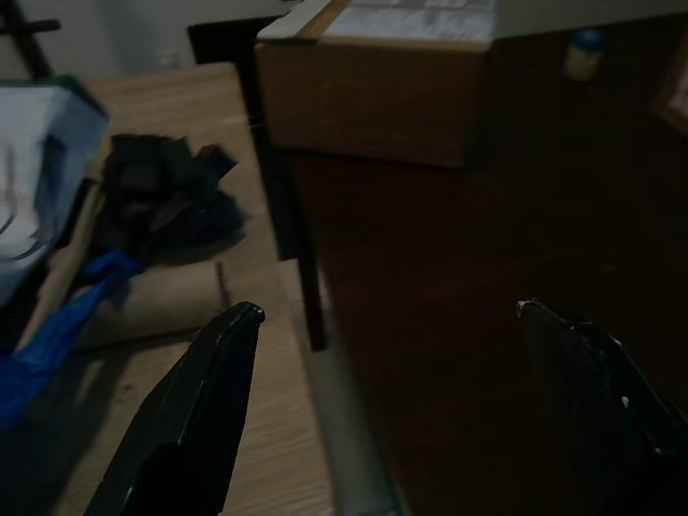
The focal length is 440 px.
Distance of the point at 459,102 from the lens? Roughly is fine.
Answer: The point at 459,102 sits 39cm from the camera.
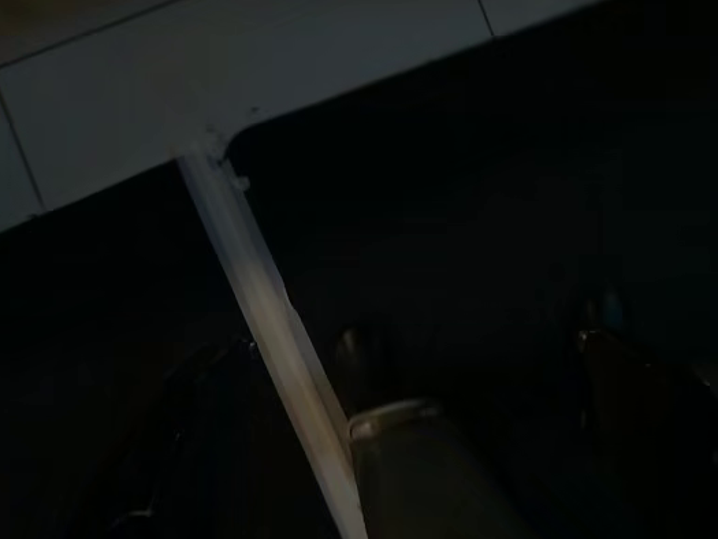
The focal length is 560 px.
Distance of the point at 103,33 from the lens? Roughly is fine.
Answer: The point at 103,33 sits 64cm from the camera.
